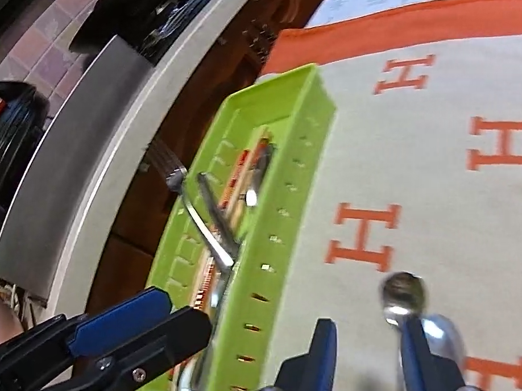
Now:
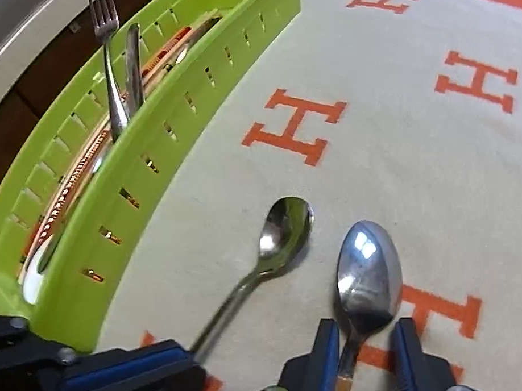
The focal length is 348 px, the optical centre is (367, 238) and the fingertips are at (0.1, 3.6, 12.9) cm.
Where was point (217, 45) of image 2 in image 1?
[279, 182]
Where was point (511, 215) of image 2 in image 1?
out of view
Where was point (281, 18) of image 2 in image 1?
[322, 126]
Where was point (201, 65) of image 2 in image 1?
[272, 205]
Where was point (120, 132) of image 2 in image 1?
[224, 271]
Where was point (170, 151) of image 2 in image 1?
[271, 281]
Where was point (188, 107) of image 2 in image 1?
[274, 242]
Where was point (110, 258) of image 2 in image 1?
[248, 374]
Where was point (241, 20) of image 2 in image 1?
[290, 150]
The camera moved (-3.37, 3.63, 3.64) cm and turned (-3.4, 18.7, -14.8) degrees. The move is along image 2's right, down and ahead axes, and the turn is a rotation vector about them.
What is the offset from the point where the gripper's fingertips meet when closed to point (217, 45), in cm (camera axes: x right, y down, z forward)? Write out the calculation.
In image 1: (279, 182)
Lens distortion: too large to triangulate
Estimated depth ≈ 16.0 cm
Right of the camera ≈ -8.4 cm
Down from the camera ≈ -10.9 cm
Offset = (right, down, depth) - fingertips = (-8.4, -10.9, 16.0) - (0.1, 3.6, 12.9) = (-8.5, -14.5, 3.1) cm
Between the fingers? no
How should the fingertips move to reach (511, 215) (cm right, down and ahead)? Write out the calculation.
In image 1: out of view, so can't triangulate
Estimated depth ≈ 14.7 cm
Right of the camera ≈ 6.5 cm
Down from the camera ≈ -1.1 cm
Offset = (right, down, depth) - fingertips = (6.5, -1.1, 14.7) - (0.1, 3.6, 12.9) = (6.4, -4.7, 1.8) cm
Between the fingers? no
